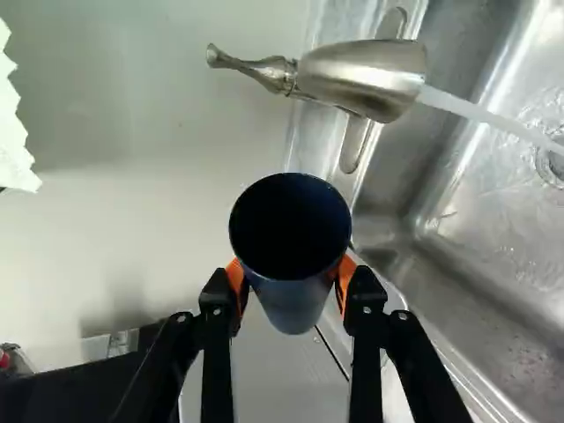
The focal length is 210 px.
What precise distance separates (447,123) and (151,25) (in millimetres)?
515

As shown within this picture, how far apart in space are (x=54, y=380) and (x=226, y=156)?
0.47m

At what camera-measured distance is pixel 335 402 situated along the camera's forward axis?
14.63 inches

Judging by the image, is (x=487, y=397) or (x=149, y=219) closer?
(x=487, y=397)

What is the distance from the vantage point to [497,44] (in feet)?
1.13

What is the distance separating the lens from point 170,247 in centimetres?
47.0

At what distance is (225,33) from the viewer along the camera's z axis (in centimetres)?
33.1

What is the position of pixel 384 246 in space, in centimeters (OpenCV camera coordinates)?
(19.2, 5.3, 42.6)

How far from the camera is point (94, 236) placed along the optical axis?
1.288 ft

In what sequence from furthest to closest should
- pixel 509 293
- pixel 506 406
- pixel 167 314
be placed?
1. pixel 167 314
2. pixel 509 293
3. pixel 506 406

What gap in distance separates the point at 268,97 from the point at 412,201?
0.38 m

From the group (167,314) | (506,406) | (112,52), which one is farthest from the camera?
(167,314)

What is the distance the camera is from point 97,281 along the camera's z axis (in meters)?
0.43

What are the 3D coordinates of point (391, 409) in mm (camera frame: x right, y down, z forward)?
(175, 325, 354)

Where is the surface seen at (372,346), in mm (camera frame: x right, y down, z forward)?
(41, 63, 103)

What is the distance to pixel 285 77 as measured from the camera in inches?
11.37

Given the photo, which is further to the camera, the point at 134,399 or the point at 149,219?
the point at 149,219

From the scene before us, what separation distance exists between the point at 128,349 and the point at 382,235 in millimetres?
555

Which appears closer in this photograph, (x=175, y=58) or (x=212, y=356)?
(x=212, y=356)

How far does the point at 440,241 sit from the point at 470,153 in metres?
0.18

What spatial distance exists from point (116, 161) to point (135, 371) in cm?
36.5

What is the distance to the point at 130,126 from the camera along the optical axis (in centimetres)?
33.7

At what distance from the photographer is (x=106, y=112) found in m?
0.32
